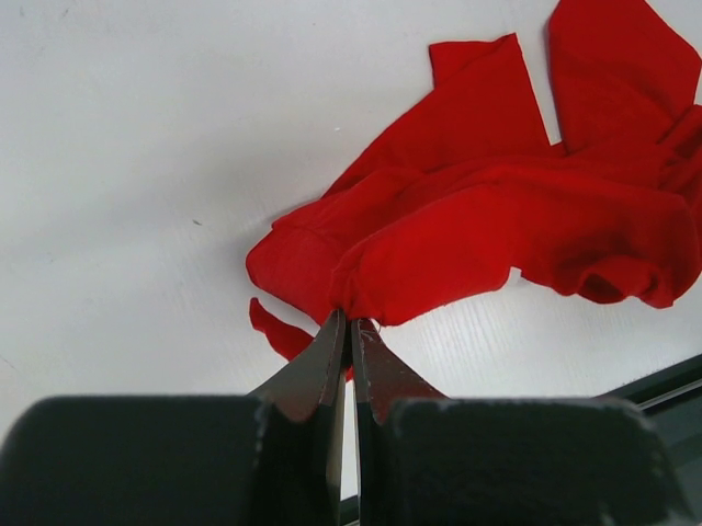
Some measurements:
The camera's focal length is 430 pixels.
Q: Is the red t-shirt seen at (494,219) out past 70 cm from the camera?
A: nope
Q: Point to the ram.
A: not in frame
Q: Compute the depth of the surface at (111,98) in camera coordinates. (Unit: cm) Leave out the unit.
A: 32
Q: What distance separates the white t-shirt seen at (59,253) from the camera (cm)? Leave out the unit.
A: not found
